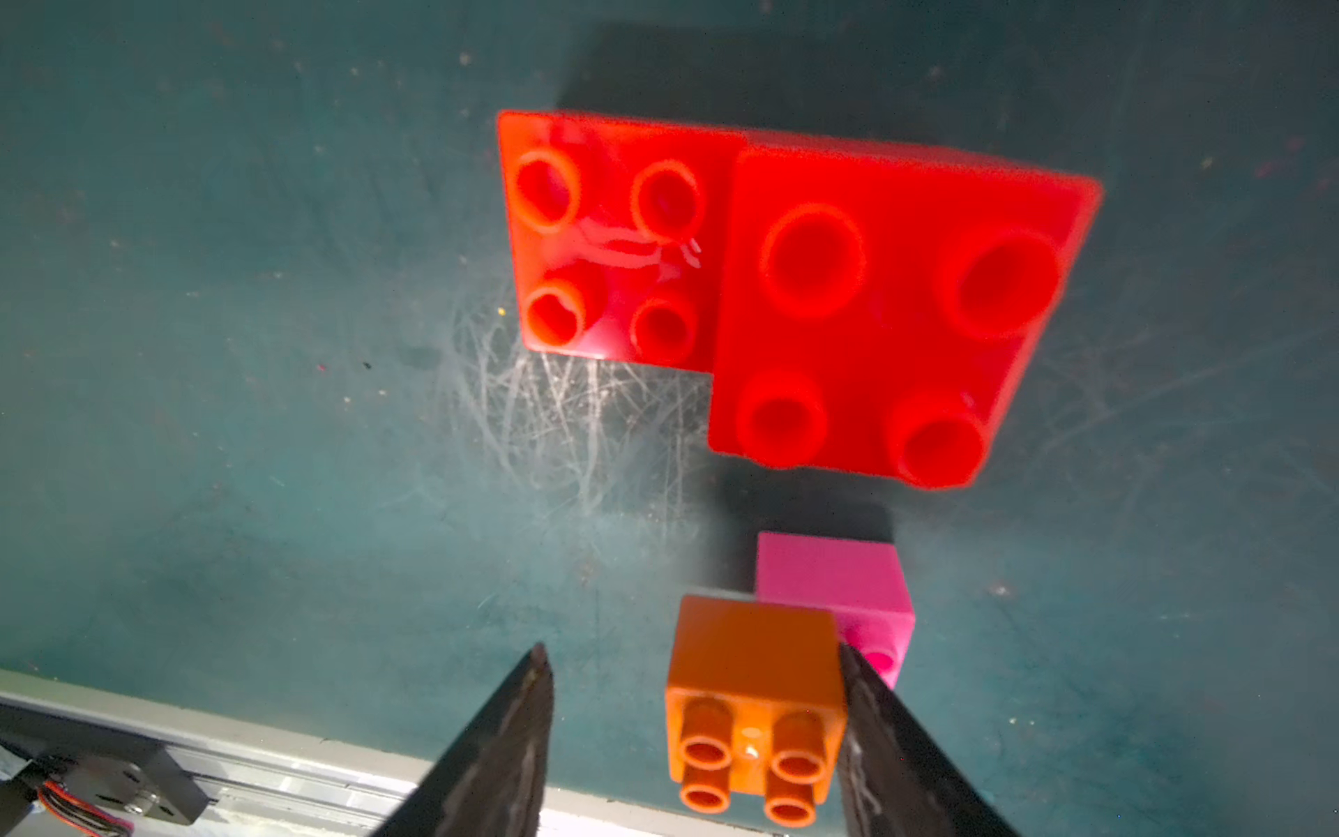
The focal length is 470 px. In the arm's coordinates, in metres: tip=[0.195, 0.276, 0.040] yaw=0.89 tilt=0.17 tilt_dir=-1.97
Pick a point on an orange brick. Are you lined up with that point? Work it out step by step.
Orange brick: pixel (755, 692)
Spot straight below the gripper: (682, 678)
Error right in the picture ≈ 0.014 m
Error up in the picture ≈ 0.013 m (as if seen from straight overhead; perspective puts the point's pixel below the landing spot)
Picture right, in the arm's axes = (cos(yaw), sin(yaw)) = (cos(0.89), sin(0.89)) = (0.629, 0.777)
Picture up, in the arm's axes = (-sin(yaw), cos(yaw)) = (-0.777, 0.629)
Move = error right × picture right + error up × picture up = 0.014 × (0.629, 0.777) + 0.013 × (-0.777, 0.629) = (-0.001, 0.019) m
Goal = tip + move = (0.195, 0.276) + (-0.001, 0.019) = (0.194, 0.295) m
Length of the move = √((-0.001)² + 0.019²) = 0.019 m
Lined up (within 0.02 m)? 0.019 < 0.02, so yes
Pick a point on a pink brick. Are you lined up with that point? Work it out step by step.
Pink brick: pixel (844, 577)
Spot straight below the gripper: (682, 678)
Error right in the picture ≈ 0.032 m
Error up in the picture ≈ 0.014 m
Picture right, in the arm's axes = (cos(yaw), sin(yaw)) = (cos(0.89), sin(0.89)) = (0.629, 0.777)
Picture up, in the arm's axes = (-sin(yaw), cos(yaw)) = (-0.777, 0.629)
Move = error right × picture right + error up × picture up = 0.032 × (0.629, 0.777) + 0.014 × (-0.777, 0.629) = (0.009, 0.034) m
Goal = tip + move = (0.195, 0.276) + (0.009, 0.034) = (0.204, 0.310) m
Length of the move = √(0.009² + 0.034²) = 0.035 m
Lined up (within 0.02 m)? 0.035 ≥ 0.02, so no
